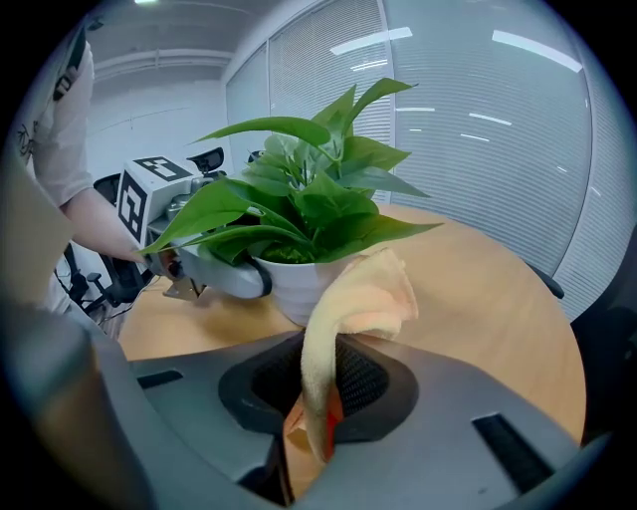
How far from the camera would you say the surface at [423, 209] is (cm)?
69.6cm

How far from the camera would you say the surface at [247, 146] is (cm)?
139.3cm

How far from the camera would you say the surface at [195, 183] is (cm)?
11.9cm

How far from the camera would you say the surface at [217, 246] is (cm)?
9.6cm

